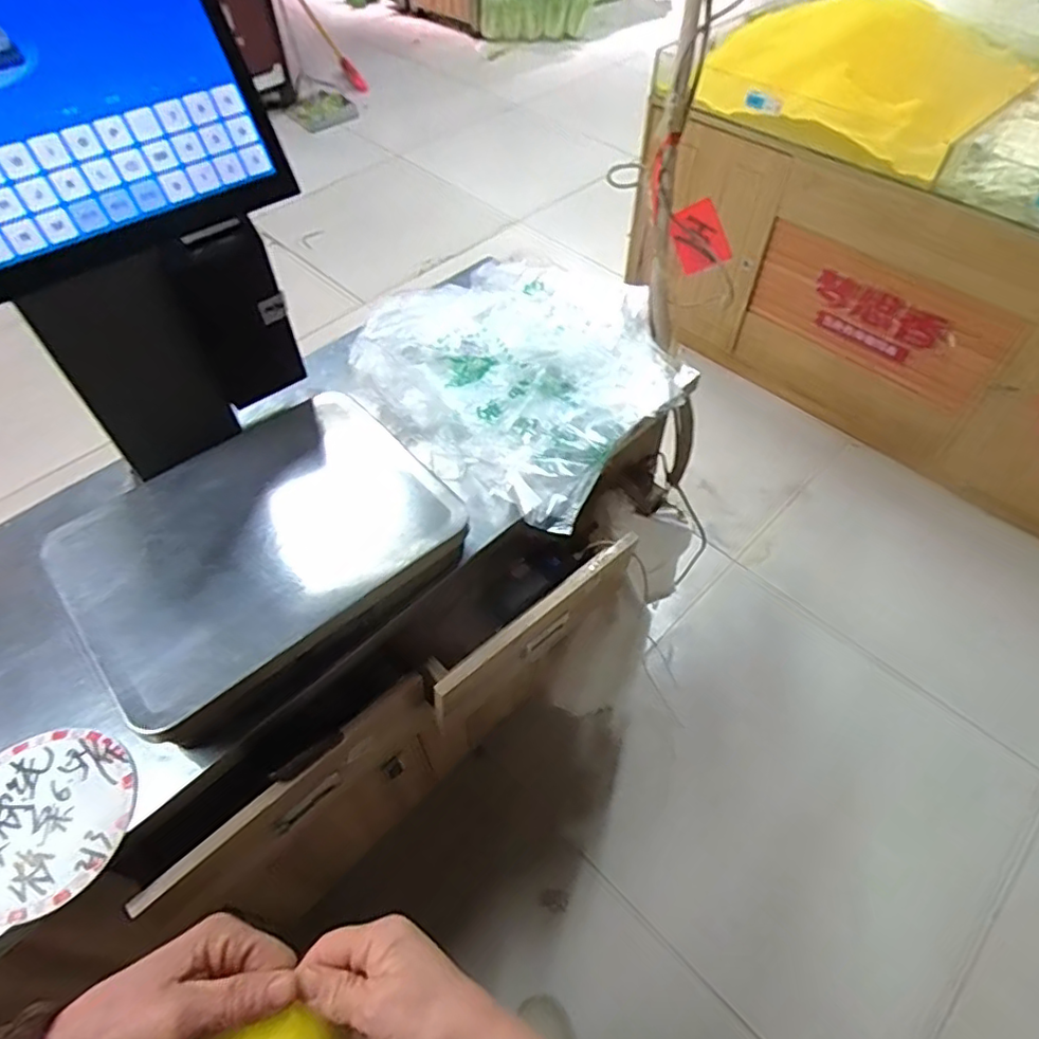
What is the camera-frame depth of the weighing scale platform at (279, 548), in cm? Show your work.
Edge pixels: (101, 680), (444, 483)
Actual span parallel to the image plane: about 43.6 cm
Span in pixels = sqrt((444 - 101)^2 + (680 - 483)^2) = 396 px
Focal length: about 650 px
Depth = focal length * actual span / span in pixels = 650 * 43.6 / 396 = 71.6 cm
